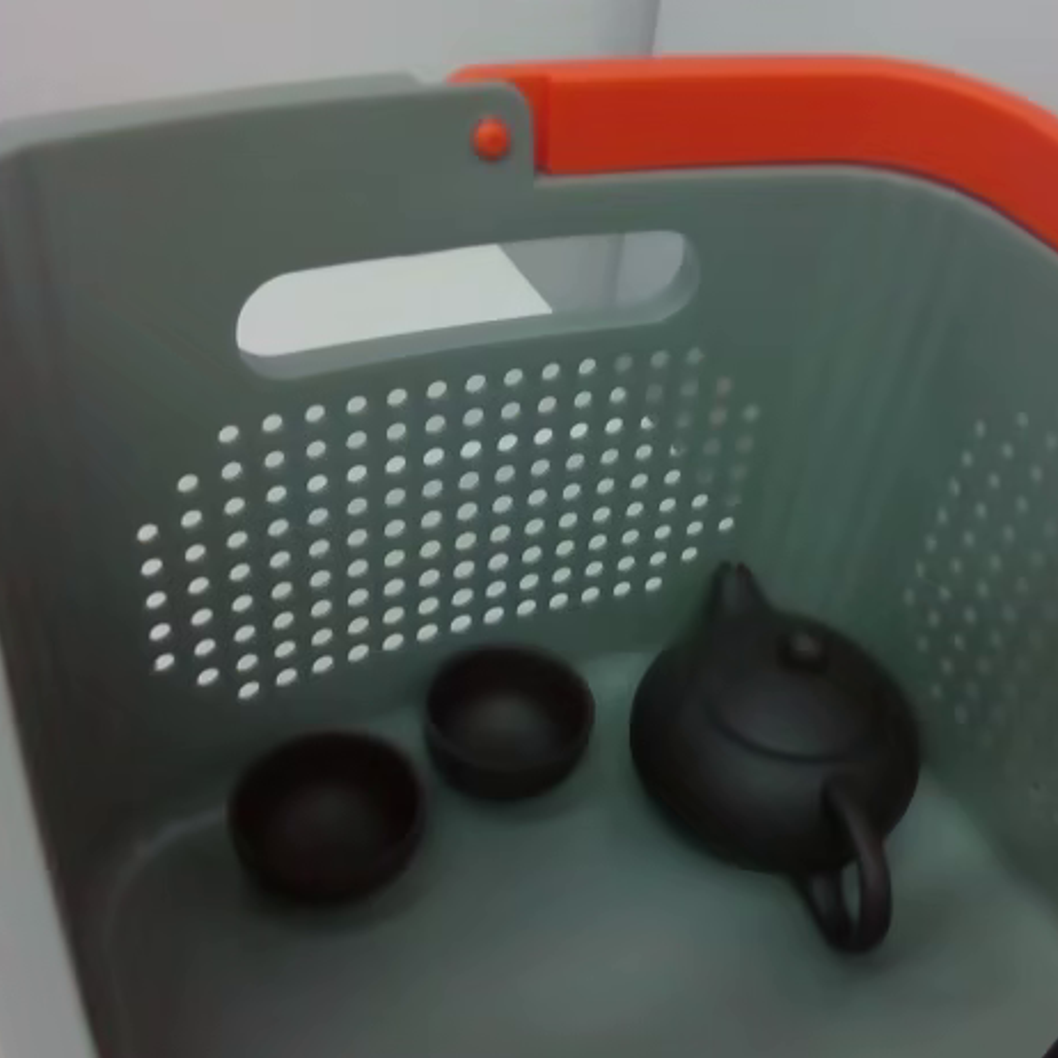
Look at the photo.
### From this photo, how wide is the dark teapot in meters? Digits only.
0.081

